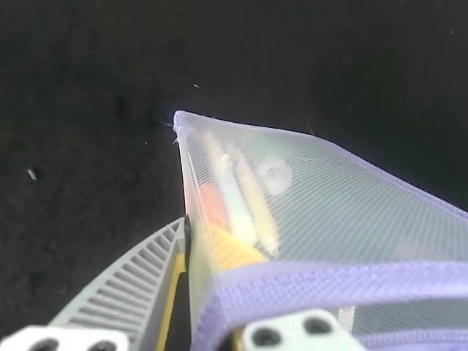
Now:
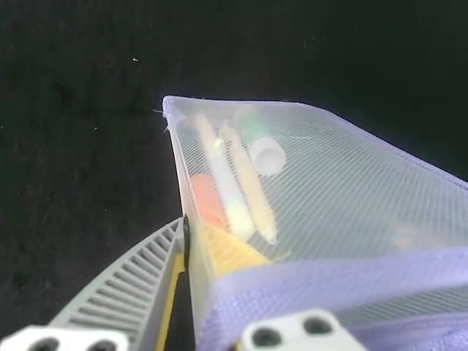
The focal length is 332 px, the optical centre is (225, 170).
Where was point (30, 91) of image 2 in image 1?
[92, 97]
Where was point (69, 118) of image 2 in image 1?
[124, 130]
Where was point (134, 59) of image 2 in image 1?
[194, 85]
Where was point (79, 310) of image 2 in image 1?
on the gripper
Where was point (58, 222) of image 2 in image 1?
[89, 228]
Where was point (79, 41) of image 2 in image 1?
[150, 60]
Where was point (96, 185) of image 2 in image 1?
[134, 198]
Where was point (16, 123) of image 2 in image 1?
[71, 124]
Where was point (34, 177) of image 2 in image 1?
[75, 179]
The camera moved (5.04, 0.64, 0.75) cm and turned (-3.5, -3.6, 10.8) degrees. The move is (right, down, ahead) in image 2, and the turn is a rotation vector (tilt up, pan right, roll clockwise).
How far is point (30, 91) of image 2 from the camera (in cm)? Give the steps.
Match in image 1: (92, 97)
Lens distortion: small
With the camera's turn undone = (92, 97) rotated by (3.5, 3.6, -10.8) degrees = (101, 102)
Shift in x = 101 - 30 = 71 px
Pixels from centre = 101 - 225 = -124 px
Depth = (focal length × move right - pixels from centre × move ahead) / shift = (332 × 5.04 - (-124) × 0.75) / 71 = (1673.28 - (-93)) / 71 = 1766.28 / 71 = 24.9 cm
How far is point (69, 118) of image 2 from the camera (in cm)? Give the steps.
Match in image 1: (124, 130)
Lens distortion: small
With the camera's turn undone = (124, 130) rotated by (3.5, 3.6, -10.8) degrees = (138, 128)
Shift in x = 138 - 69 = 69 px
Pixels from centre = 138 - 225 = -87 px
Depth = (focal length × move right - pixels from centre × move ahead) / shift = (332 × 5.04 - (-87) × 0.75) / 69 = (1673.28 - (-65.25)) / 69 = 1738.53 / 69 = 25.2 cm
